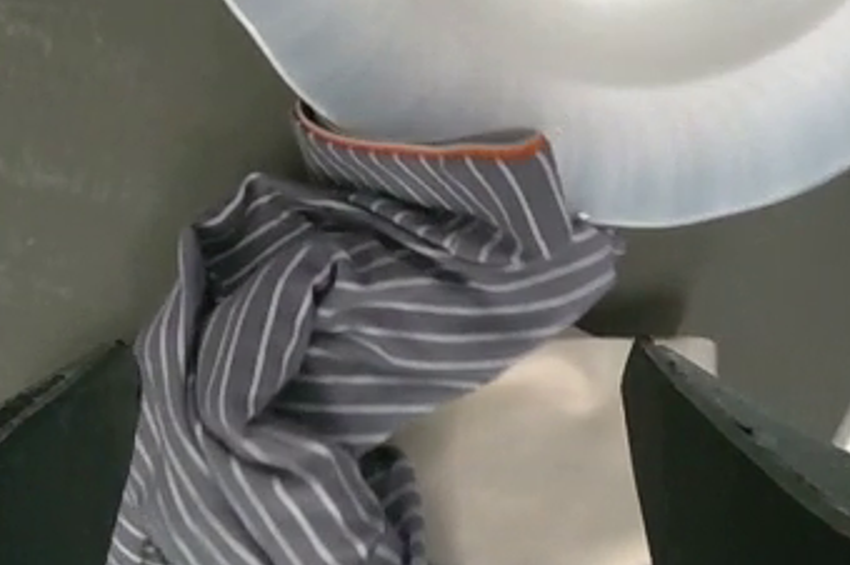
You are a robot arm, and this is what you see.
[request] What distance is the striped cloth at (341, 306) from the camera at?
[reply] 207 mm.
